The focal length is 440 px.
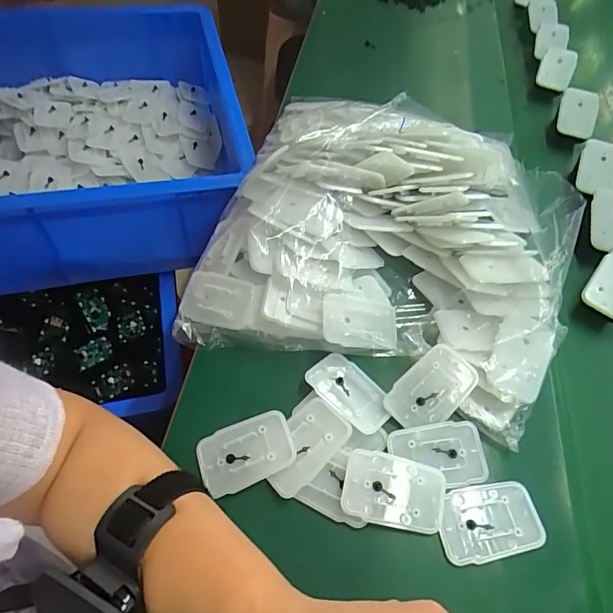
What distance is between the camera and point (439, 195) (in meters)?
0.40

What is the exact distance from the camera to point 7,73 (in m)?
0.59

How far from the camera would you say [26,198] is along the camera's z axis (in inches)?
16.17

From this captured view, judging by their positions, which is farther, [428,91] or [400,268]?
[428,91]

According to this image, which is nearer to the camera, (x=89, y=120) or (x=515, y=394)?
(x=515, y=394)

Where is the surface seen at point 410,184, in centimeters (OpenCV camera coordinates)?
(9.8, -11.5, 42.0)

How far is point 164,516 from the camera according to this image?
0.24 m

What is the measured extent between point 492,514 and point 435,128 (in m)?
0.34

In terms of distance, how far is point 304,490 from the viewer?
0.31 meters

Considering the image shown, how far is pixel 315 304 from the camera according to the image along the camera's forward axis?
36.0 centimetres

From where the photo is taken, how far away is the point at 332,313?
362 millimetres

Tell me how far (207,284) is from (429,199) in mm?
215

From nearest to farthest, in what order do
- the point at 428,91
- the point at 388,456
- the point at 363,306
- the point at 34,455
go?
the point at 34,455 → the point at 388,456 → the point at 363,306 → the point at 428,91

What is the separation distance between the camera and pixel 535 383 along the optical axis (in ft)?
1.10

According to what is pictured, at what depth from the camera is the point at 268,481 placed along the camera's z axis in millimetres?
310

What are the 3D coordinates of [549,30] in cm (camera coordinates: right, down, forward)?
(31.7, -35.9, 57.7)

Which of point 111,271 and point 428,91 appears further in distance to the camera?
point 428,91

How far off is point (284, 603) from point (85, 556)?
0.12m

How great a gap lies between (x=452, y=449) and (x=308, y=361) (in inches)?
4.94

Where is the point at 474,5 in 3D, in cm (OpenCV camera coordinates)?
(25.2, -45.1, 66.5)

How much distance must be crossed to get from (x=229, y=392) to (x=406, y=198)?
0.24m

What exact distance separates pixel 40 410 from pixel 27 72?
0.55 m

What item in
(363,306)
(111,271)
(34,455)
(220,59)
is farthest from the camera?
(220,59)
